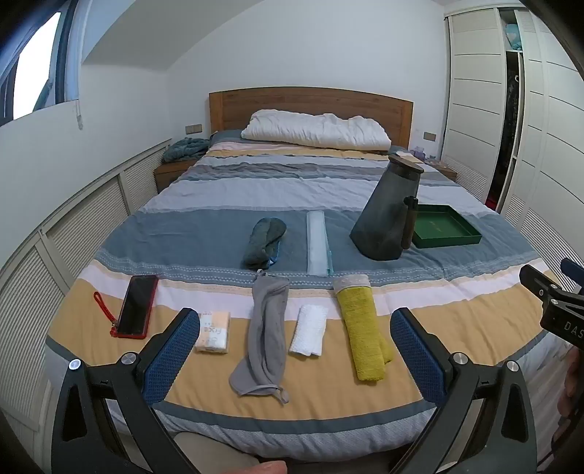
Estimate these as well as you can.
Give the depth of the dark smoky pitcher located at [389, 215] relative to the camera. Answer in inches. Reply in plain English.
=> The camera is 18.3 inches from the dark smoky pitcher located at [389, 215].
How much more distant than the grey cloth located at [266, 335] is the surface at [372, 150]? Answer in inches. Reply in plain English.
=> Roughly 44.8 inches.
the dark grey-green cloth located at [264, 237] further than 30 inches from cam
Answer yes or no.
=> No.
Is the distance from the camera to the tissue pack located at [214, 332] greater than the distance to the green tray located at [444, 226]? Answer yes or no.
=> No.
